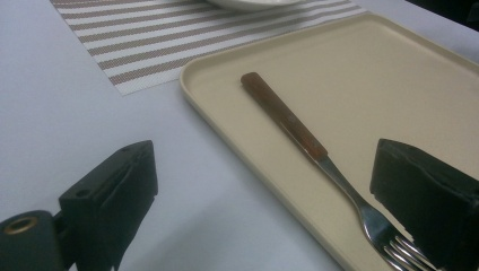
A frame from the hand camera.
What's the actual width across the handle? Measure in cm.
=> 1.5 centimeters
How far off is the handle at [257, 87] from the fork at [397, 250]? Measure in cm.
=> 15.1 centimeters
